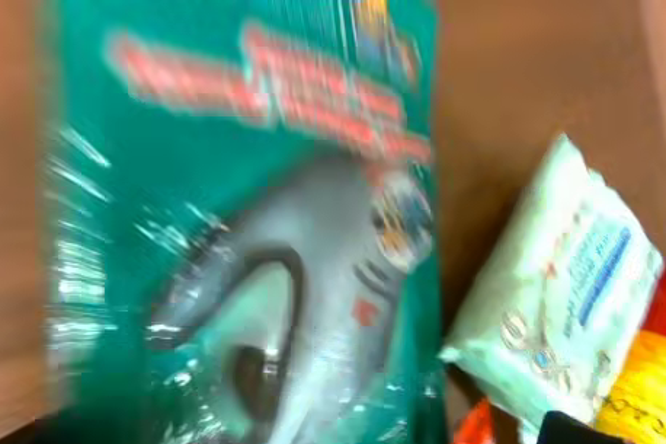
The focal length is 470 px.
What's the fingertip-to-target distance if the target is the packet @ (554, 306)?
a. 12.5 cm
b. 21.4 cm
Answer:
a
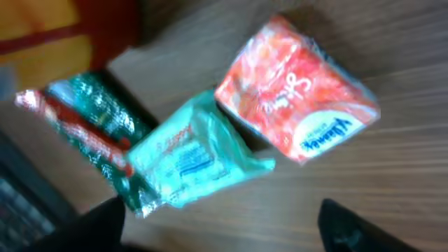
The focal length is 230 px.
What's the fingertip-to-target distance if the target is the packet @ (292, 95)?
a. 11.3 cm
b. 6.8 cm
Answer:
b
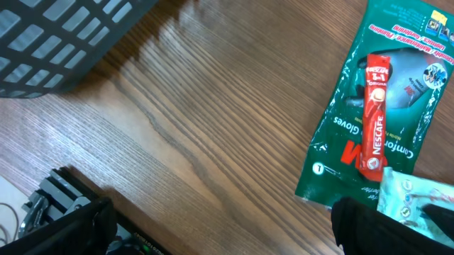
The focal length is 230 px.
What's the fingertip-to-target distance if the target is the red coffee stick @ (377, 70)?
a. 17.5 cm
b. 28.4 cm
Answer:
b
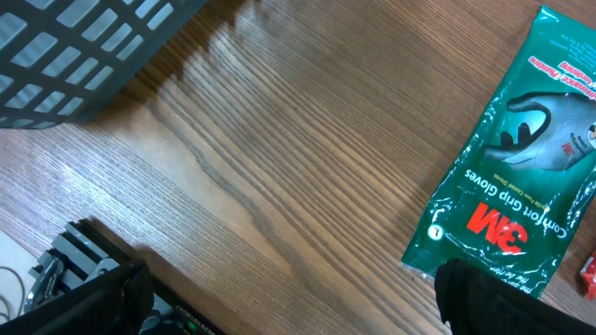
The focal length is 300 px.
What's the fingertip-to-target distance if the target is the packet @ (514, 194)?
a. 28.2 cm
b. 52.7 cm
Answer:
a
